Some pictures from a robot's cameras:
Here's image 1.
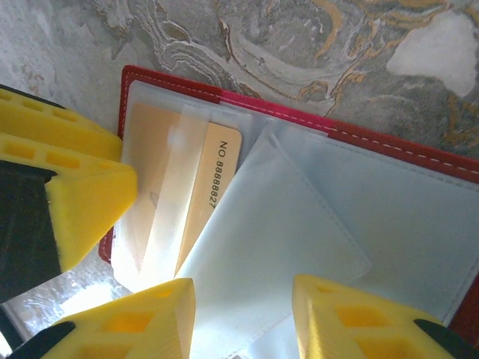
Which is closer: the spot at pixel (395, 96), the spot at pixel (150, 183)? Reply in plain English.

For the spot at pixel (395, 96) versus the spot at pixel (150, 183), closer to the camera is the spot at pixel (395, 96).

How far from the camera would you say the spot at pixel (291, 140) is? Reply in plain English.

From the lens, the spot at pixel (291, 140) is about 9.8 centimeters away.

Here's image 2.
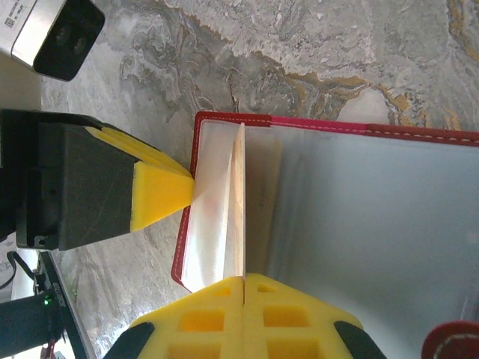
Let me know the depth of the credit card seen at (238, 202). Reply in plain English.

Relative to the camera, the credit card seen at (238, 202) sits at a depth of 13.4 centimeters.

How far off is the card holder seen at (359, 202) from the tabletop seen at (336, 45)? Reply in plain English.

The distance separating the tabletop seen at (336, 45) and the card holder seen at (359, 202) is roughly 6.1 centimeters.

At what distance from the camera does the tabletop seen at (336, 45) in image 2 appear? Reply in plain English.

In camera coordinates, the tabletop seen at (336, 45) in image 2 has a depth of 11.3 centimeters.

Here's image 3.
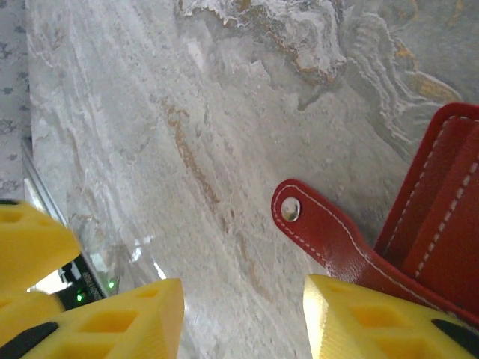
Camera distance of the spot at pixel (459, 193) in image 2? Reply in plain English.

The image puts the spot at pixel (459, 193) in image 2 at a depth of 8.6 centimeters.

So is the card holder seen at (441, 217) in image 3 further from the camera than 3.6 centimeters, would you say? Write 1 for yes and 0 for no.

1

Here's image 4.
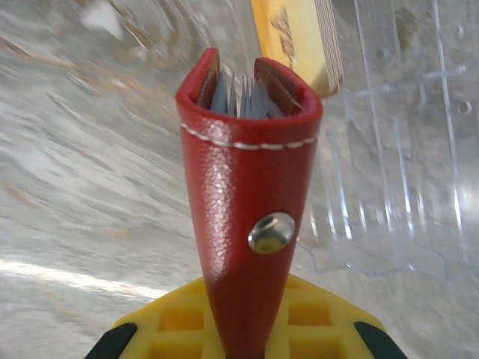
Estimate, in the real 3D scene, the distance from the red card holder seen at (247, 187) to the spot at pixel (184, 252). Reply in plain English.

The actual distance between the red card holder seen at (247, 187) and the spot at pixel (184, 252) is close to 15.8 centimeters.

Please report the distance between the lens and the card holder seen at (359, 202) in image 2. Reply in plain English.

The card holder seen at (359, 202) in image 2 appears at a camera distance of 10.6 centimeters.

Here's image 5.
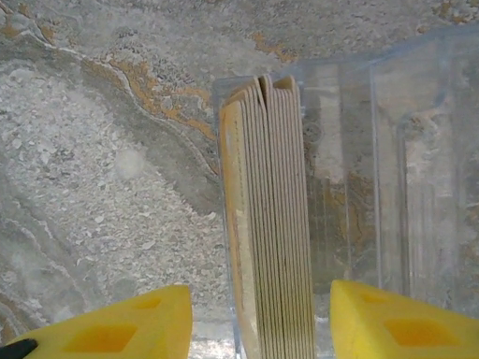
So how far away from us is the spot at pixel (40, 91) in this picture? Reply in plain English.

As far as I can tell, the spot at pixel (40, 91) is 14.9 centimeters from the camera.

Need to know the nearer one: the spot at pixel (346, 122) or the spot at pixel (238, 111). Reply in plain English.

In the depth comparison of the spot at pixel (346, 122) and the spot at pixel (238, 111), the closer one is the spot at pixel (238, 111).

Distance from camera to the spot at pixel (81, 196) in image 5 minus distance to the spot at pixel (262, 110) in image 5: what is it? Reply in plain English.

Seen from the camera, the spot at pixel (81, 196) in image 5 lies further off than the spot at pixel (262, 110) in image 5 by about 6.6 centimeters.

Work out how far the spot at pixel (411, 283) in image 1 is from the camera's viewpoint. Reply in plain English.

The spot at pixel (411, 283) in image 1 is at a depth of 8.6 centimeters.

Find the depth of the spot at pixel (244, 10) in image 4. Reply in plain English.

The distance from the camera to the spot at pixel (244, 10) in image 4 is 18.4 centimeters.

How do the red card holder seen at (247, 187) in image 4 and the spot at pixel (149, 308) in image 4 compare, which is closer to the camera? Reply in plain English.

When the red card holder seen at (247, 187) in image 4 and the spot at pixel (149, 308) in image 4 are compared by distance to the camera, the closer is the red card holder seen at (247, 187) in image 4.

